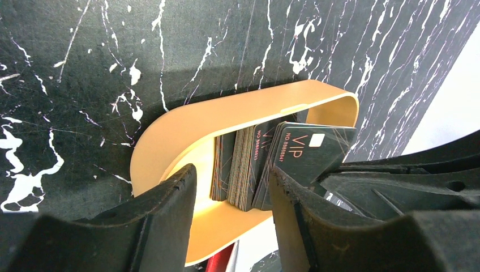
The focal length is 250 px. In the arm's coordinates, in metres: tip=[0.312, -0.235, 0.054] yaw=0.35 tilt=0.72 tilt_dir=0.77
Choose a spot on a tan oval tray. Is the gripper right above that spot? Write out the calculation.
Tan oval tray: at (175, 144)
Spot straight below the gripper: (204, 144)
Error right in the image ≈ -0.031 m
Error up in the image ≈ 0.031 m
Image right, in the arm's axes = (cos(yaw), sin(yaw)) = (cos(0.35), sin(0.35)) = (0.939, 0.343)
Image up, in the arm's axes = (-sin(yaw), cos(yaw)) = (-0.343, 0.939)
Move = error right × image right + error up × image up = -0.031 × (0.939, 0.343) + 0.031 × (-0.343, 0.939) = (-0.040, 0.018) m
New position = tip + move = (0.312, -0.235) + (-0.040, 0.018) = (0.272, -0.217) m
Distance to move = √((-0.040)² + 0.018²) = 0.044 m
Lined up (within 0.02 m)? 0.044 ≥ 0.02, so no
